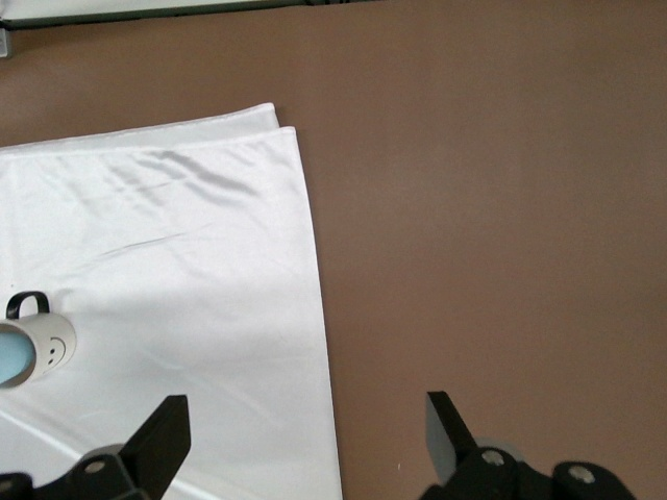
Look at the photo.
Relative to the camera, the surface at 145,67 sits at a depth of 0.594 metres.
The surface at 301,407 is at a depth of 0.609 metres.
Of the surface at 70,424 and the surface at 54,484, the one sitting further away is the surface at 70,424.
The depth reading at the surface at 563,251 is 0.601 metres.
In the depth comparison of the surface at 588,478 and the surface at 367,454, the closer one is the surface at 588,478.
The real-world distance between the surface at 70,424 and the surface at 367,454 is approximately 0.456 metres.
